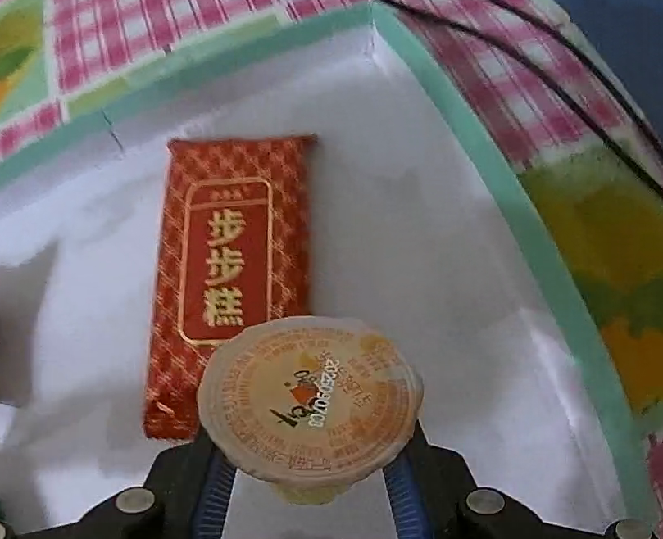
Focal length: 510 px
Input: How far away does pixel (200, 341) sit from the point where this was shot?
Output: approximately 16.6 centimeters
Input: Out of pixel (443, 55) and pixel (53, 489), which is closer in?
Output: pixel (53, 489)
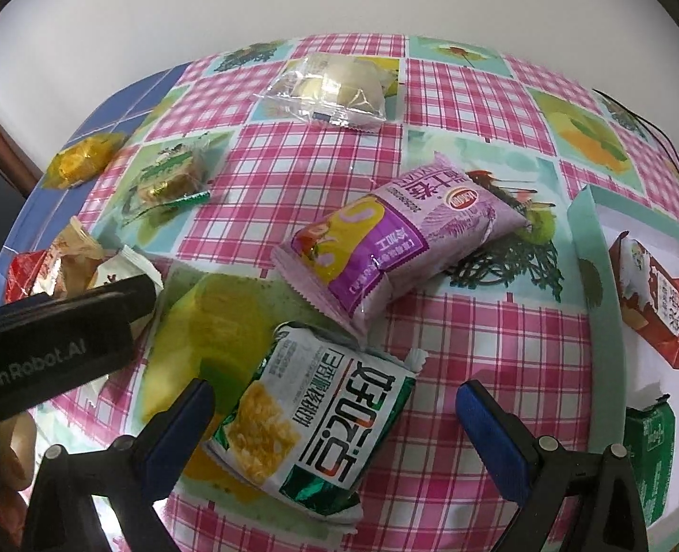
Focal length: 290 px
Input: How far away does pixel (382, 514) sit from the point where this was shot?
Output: approximately 9.0 centimeters
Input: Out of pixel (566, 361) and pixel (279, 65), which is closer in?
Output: pixel (566, 361)
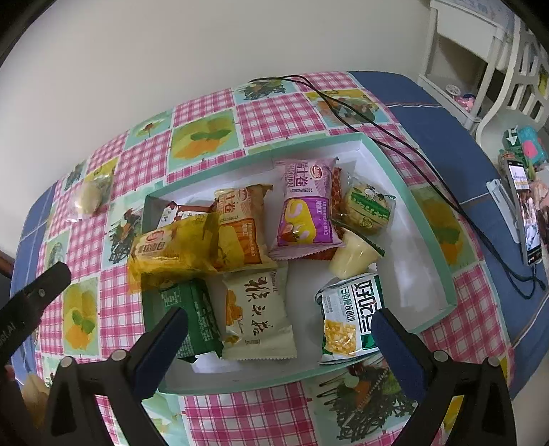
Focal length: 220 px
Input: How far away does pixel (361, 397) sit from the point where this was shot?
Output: approximately 13.9 centimeters
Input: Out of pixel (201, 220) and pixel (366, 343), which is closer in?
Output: pixel (366, 343)
